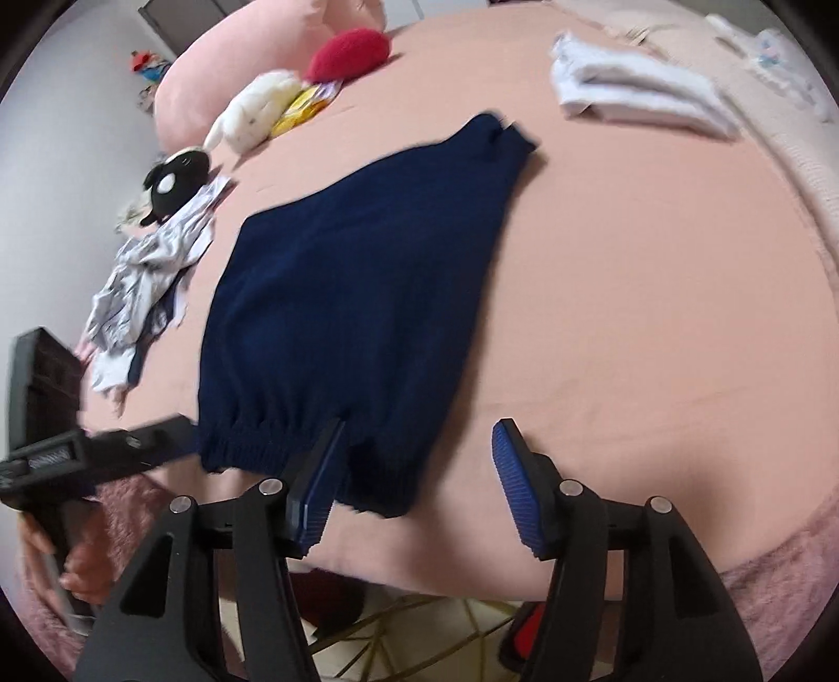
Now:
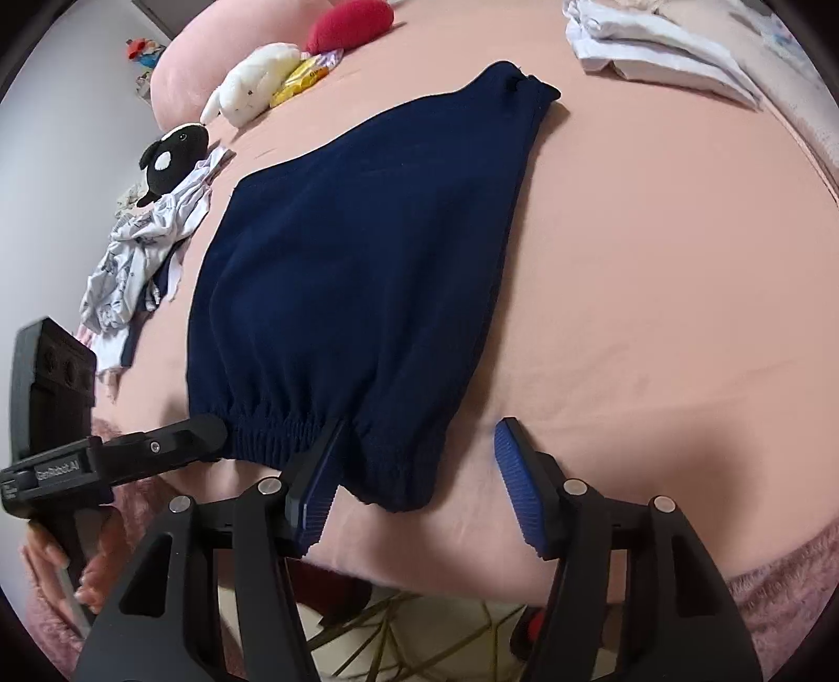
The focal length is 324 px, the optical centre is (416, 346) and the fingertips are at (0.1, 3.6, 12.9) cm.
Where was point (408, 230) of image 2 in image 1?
[400, 276]
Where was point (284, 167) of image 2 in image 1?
[285, 209]
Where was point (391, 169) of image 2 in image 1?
[384, 217]
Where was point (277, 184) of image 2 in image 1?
[282, 224]
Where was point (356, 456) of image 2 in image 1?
[354, 459]
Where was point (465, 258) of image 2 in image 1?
[448, 300]
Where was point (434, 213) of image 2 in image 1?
[422, 261]
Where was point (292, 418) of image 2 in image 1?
[290, 432]
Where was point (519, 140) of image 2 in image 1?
[498, 190]
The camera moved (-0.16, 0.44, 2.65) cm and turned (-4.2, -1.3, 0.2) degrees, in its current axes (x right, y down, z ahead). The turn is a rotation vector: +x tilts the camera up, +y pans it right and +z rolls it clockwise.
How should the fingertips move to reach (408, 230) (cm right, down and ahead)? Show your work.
Match in image 1: (400, 276)
Lens distortion: too large to triangulate
Depth by eye ≈ 14.3 cm
Right of the camera ≈ -0.4 cm
Down from the camera ≈ -5.4 cm
From the fingertips = (right, down, depth) - fingertips = (-0.4, -5.4, 14.3) - (0.1, 3.6, 12.9) = (-0.5, -9.0, 1.4) cm
Between the fingers? no
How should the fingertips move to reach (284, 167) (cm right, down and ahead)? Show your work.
Match in image 1: (285, 209)
Lens distortion: too large to triangulate
Depth by eye ≈ 21.6 cm
Right of the camera ≈ -10.6 cm
Down from the camera ≈ -14.4 cm
From the fingertips = (right, down, depth) - fingertips = (-10.6, -14.4, 21.6) - (0.1, 3.6, 12.9) = (-10.7, -18.0, 8.7) cm
Between the fingers? no
